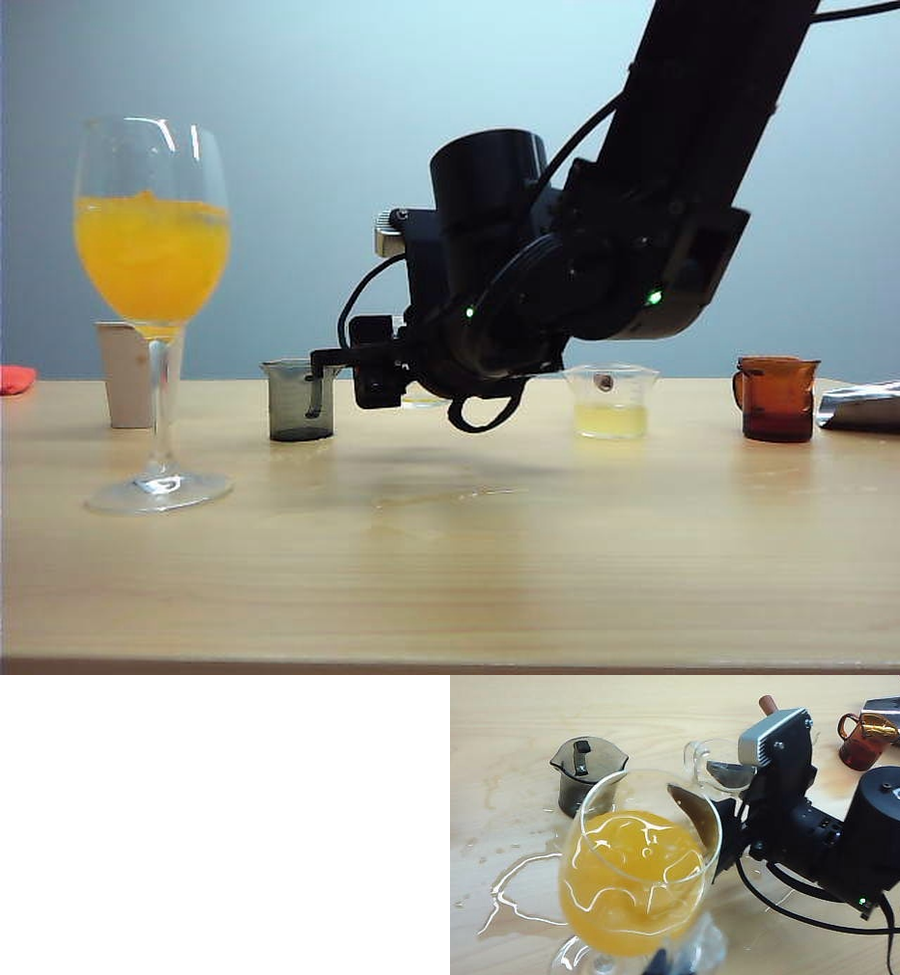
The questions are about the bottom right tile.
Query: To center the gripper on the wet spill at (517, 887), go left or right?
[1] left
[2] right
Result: [1]
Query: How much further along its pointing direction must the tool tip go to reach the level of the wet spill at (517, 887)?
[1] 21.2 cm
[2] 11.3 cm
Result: [1]
